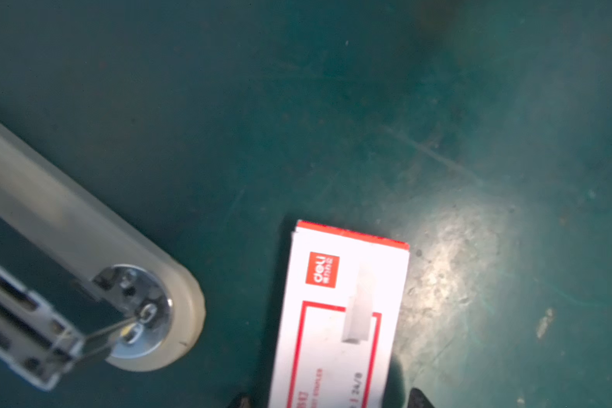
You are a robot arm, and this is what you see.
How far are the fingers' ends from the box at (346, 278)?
42mm
